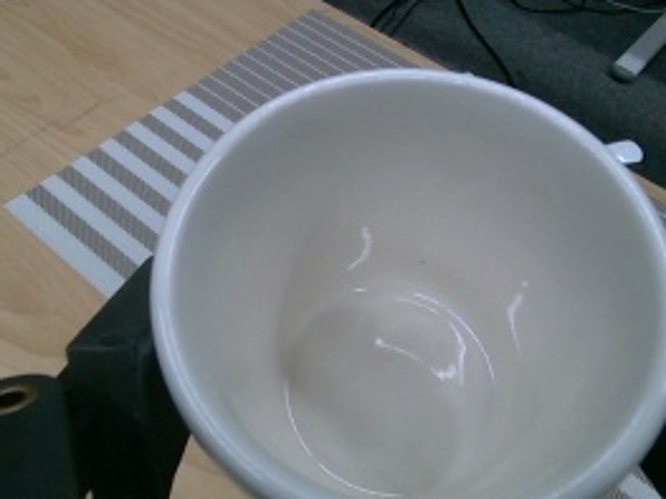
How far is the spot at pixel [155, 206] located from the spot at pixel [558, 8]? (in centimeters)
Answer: 177.3 centimeters
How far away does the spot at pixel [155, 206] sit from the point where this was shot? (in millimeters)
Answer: 355 millimeters
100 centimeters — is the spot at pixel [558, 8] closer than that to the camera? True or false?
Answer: false
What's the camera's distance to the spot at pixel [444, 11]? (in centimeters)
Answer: 166.9 centimeters
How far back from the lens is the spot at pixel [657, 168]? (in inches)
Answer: 53.7 inches
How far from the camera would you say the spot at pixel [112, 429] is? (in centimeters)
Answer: 6.8 centimeters
